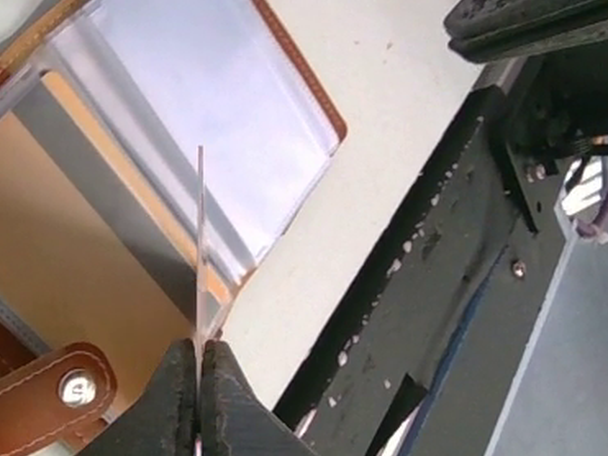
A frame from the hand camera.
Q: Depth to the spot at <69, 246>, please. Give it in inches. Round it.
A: About 7 in from the camera.
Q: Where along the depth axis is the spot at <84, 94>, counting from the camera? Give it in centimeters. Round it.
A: Maybe 18 cm.
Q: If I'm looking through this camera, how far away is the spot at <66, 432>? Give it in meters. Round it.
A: I'd say 0.16 m.
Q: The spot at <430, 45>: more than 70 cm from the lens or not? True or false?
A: False.
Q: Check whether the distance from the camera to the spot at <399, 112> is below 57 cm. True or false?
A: True.
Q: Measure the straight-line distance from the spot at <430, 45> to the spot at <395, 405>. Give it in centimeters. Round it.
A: Around 17 cm, point to point.
